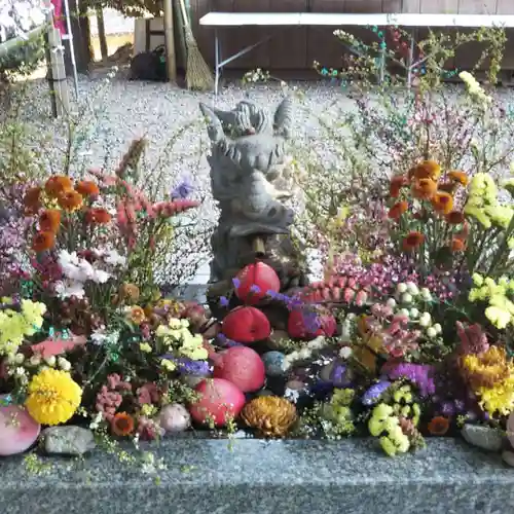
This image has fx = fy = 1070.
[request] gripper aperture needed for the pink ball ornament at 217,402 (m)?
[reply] 0.09 m
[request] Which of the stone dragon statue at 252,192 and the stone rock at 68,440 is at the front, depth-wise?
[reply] The stone rock
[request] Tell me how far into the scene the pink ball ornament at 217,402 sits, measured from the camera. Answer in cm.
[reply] 181 cm
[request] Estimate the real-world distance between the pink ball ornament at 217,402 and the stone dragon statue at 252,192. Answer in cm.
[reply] 42 cm
